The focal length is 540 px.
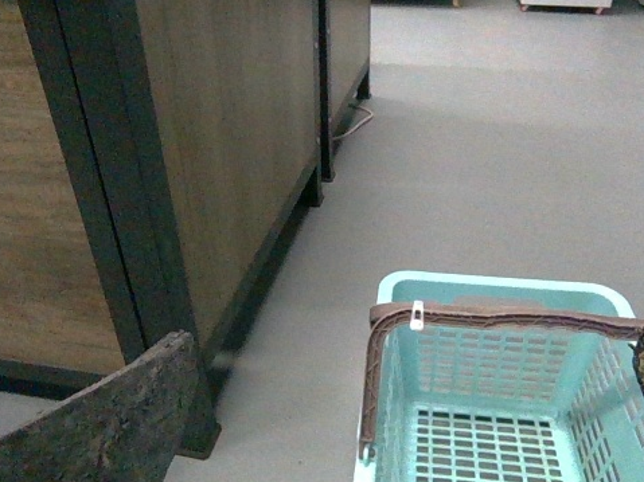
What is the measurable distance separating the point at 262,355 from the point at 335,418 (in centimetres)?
16.3

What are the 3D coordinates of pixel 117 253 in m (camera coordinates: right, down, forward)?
(-0.196, 0.011, 0.529)

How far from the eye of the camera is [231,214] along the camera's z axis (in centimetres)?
69.2

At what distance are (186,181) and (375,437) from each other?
1.020 ft

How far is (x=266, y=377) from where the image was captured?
765mm

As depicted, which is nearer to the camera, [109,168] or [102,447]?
[102,447]

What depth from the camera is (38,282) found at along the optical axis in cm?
58.7

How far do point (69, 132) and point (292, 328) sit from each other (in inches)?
18.75

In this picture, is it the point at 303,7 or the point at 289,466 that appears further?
the point at 303,7

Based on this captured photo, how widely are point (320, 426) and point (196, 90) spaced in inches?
17.00

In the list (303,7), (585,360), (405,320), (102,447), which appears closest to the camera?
(102,447)

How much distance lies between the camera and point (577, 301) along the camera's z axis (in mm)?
607

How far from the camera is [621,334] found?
41.8 centimetres

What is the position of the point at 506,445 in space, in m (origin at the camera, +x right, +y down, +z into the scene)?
(0.234, 0.259, 0.668)

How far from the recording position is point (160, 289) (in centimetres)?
53.6

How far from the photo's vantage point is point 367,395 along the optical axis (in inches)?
17.64

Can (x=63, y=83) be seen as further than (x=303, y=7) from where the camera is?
No

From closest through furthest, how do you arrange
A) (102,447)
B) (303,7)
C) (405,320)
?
(102,447)
(405,320)
(303,7)

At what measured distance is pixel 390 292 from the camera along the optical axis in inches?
24.69

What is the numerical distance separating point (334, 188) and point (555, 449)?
759mm

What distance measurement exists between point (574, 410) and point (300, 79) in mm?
687

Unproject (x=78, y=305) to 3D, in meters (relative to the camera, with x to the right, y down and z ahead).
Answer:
(-0.259, 0.069, 0.588)

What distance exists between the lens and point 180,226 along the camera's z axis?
560 millimetres
